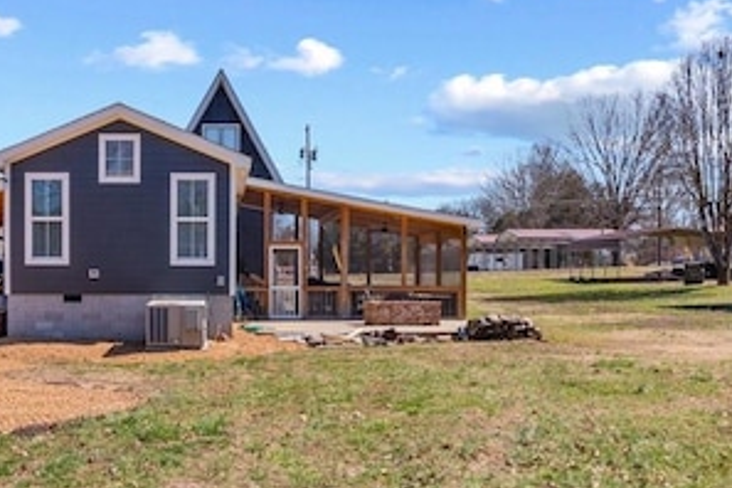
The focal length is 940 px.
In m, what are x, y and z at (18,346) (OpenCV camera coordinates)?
(-5.87, 1.72, 15.17)

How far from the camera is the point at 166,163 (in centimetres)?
1728

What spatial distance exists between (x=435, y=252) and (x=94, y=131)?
9413mm

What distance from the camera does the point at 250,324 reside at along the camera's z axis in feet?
65.7

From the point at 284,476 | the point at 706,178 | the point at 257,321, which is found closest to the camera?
the point at 284,476

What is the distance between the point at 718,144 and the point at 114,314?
29.1 meters

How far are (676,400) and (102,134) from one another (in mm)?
11169

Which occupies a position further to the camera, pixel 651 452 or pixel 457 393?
pixel 457 393

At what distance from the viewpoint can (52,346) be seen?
15.2 meters

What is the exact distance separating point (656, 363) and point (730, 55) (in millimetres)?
28769

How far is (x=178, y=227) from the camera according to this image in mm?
17367

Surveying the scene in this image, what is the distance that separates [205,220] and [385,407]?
8868mm

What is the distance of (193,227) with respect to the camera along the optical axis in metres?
17.5

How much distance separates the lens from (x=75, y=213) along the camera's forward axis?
17.0m

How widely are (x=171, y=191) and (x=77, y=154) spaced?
1.88 metres

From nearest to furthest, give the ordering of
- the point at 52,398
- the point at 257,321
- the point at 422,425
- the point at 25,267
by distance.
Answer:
1. the point at 422,425
2. the point at 52,398
3. the point at 25,267
4. the point at 257,321

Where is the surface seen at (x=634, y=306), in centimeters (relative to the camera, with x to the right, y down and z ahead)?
(775, 191, 2939)

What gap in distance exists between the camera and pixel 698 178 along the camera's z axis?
3955 centimetres

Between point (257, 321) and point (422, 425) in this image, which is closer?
point (422, 425)

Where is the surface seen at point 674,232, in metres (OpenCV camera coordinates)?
(16.30, -0.47, 54.59)

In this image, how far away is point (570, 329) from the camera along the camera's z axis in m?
20.7

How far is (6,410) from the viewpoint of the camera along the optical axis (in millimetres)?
9287

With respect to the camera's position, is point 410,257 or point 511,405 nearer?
point 511,405
